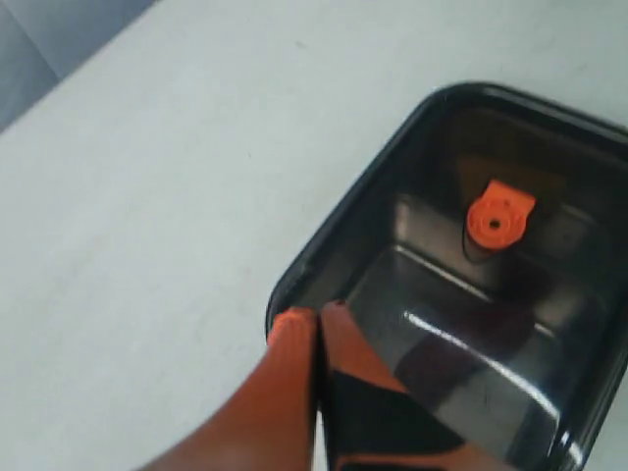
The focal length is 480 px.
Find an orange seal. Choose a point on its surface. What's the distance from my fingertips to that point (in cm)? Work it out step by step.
Where the fingertips would meet: pixel (319, 343), depth ≈ 12.0 cm
Orange seal: pixel (497, 215), depth ≈ 26.8 cm
Forward = object depth - fingertip depth = 26.8 - 12.0 = 14.8 cm
Right of the fingertips ≈ 10.1 cm
Down from the fingertips ≈ -3.1 cm
Total distance = √(forward² + right² + down²) = √(14.8² + 10.1² + (-3.1)²) = 18.2 cm
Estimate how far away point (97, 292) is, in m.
0.348
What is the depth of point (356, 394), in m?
0.077
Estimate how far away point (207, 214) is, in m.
0.376
